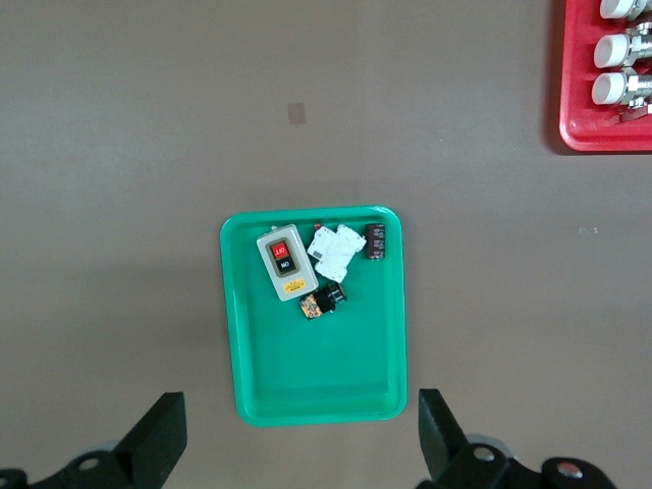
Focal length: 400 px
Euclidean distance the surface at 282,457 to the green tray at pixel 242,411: 11.9 cm
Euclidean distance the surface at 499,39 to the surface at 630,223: 34.0 cm
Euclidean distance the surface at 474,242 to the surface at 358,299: 19.6 cm
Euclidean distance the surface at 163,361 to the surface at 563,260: 64.5 cm
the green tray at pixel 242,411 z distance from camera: 60.5 cm
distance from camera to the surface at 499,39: 55.6 cm
